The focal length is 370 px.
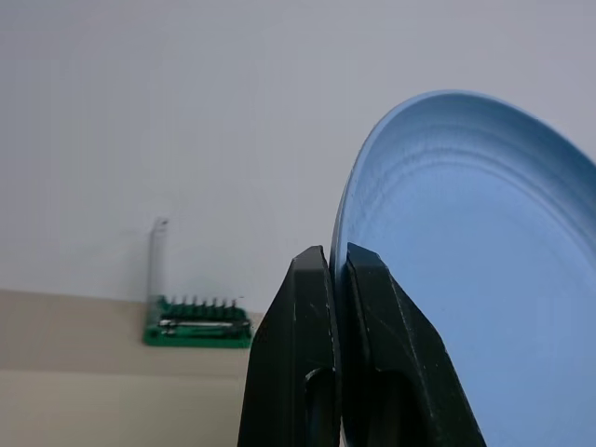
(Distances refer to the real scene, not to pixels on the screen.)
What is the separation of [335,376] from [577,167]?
0.606 ft

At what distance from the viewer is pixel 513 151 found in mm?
174

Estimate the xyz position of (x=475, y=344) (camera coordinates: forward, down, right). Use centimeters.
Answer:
(12.9, 4.2, 6.3)

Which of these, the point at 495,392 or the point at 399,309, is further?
the point at 495,392

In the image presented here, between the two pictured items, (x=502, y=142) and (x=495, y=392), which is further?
(x=502, y=142)

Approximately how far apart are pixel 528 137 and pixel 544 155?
1.4cm

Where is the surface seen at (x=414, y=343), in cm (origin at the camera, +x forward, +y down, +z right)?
(6.4, 2.1, 2.0)

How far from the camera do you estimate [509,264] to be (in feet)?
0.519

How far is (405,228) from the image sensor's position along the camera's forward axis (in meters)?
0.135

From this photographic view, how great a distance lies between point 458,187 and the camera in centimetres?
15.8

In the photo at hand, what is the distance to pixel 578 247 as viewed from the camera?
0.182 m

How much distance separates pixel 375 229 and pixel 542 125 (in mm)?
110

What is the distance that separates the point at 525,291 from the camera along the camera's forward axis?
15.6 centimetres

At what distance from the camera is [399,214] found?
13.6 cm

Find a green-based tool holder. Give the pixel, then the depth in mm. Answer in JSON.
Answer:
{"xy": [196, 322], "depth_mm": 559}

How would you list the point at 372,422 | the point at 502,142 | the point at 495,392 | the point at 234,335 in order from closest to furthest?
the point at 372,422 < the point at 495,392 < the point at 502,142 < the point at 234,335

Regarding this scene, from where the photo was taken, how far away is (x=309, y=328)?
0.065 meters

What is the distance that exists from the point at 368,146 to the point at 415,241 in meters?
0.041
